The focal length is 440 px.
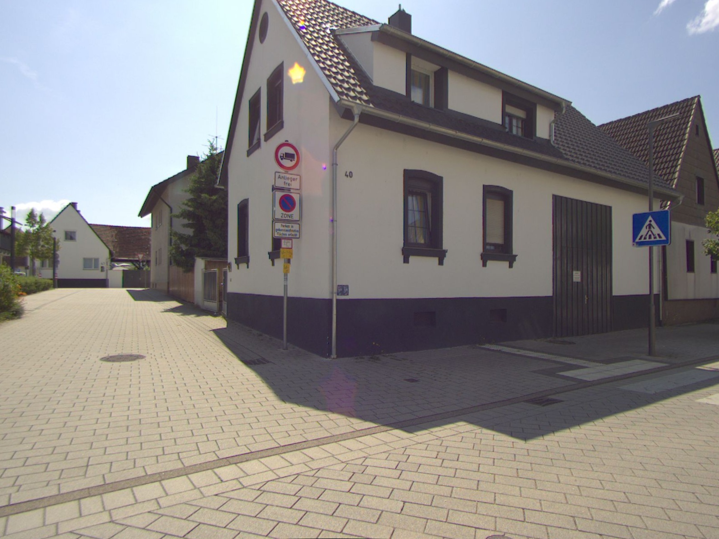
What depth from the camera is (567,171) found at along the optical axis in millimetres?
12860

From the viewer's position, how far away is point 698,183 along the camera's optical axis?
20.2m

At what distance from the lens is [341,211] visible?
8716mm

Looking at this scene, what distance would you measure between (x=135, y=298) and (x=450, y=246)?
782 inches

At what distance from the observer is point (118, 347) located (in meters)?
8.88

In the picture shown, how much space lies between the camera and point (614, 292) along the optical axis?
15.2 metres

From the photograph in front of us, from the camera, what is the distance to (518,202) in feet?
39.8

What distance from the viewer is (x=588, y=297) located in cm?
1424

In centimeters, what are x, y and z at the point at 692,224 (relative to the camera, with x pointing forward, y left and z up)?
(1945, -1406, 181)

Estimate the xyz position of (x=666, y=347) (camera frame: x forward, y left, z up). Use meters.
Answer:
(11.07, -7.40, -1.81)

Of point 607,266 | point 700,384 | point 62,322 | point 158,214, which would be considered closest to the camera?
point 700,384

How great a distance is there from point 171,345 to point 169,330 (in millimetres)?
2463

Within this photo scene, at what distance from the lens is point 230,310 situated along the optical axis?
47.1 ft

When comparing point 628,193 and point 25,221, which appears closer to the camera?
point 628,193

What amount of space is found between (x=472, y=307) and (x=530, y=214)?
11.2 feet

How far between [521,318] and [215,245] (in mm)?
13093

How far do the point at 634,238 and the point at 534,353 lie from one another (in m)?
3.57

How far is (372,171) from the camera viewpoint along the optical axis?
9.24 metres

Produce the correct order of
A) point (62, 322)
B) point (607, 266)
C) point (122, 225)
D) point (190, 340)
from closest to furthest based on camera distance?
1. point (190, 340)
2. point (62, 322)
3. point (607, 266)
4. point (122, 225)

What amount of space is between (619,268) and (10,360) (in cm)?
1703

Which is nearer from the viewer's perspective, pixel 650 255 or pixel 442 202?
pixel 442 202

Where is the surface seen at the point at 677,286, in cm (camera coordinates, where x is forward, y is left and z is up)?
(1817, -1259, -64)

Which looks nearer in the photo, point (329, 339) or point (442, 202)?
point (329, 339)
